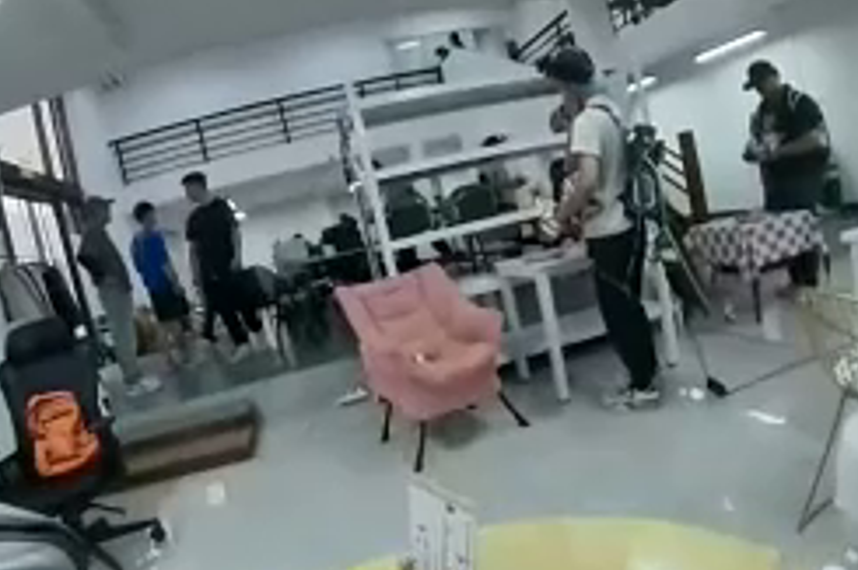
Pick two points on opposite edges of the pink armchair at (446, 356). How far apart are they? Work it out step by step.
Actual size ≈ 68.1 cm
Edge pixels: (368, 382), (498, 340)
Apparent size = √((498 - 368)² + (382 - 340)²) = 137 px
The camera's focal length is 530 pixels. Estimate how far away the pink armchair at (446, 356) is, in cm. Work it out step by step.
Depth = focal length × actual size / apparent size = 530 × 68.1 / 137 = 263.5 cm
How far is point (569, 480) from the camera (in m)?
2.000
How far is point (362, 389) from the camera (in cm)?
393.2
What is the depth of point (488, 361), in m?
2.450
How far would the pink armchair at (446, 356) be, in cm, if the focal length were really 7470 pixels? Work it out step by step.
Depth = focal length × actual size / apparent size = 7470 × 68.1 / 137 = 3713.2 cm
